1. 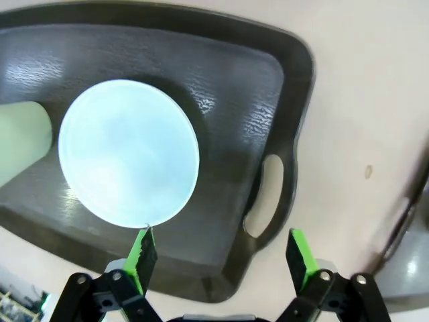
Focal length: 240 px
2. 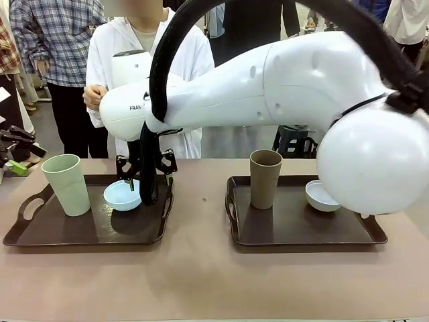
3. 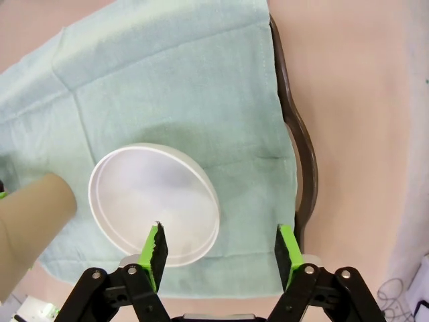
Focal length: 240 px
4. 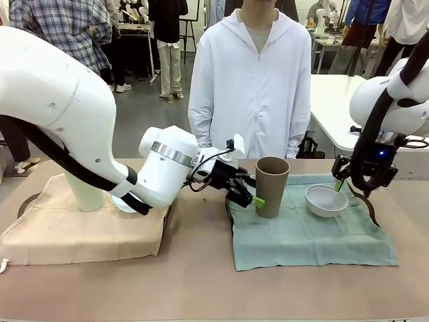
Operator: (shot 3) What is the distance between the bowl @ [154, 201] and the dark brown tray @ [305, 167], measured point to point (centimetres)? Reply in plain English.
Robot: The real-world distance between the bowl @ [154, 201] and the dark brown tray @ [305, 167] is approximately 13.3 cm.
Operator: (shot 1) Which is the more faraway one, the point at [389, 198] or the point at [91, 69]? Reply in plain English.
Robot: Of the pair the point at [389, 198] and the point at [91, 69], the one farther out is the point at [389, 198].
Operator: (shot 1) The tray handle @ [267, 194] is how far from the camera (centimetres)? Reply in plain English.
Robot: The tray handle @ [267, 194] has a depth from the camera of 23.7 cm.
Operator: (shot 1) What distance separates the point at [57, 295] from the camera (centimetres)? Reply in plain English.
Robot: The point at [57, 295] is at a depth of 33.1 cm.
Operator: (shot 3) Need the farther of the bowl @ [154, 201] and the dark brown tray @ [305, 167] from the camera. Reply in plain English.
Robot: Of the bowl @ [154, 201] and the dark brown tray @ [305, 167], the camera is farther from the bowl.
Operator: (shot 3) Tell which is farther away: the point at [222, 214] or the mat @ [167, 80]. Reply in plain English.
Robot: For the point at [222, 214] versus the mat @ [167, 80], the deeper object is the point at [222, 214].
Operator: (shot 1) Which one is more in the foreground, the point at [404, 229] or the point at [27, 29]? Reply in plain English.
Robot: Looking at the point at [404, 229] and the point at [27, 29], what sits nearer the lens is the point at [27, 29].
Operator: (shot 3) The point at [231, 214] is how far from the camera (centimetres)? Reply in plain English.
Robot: From where the picture was taken, the point at [231, 214] is about 23.8 cm away.
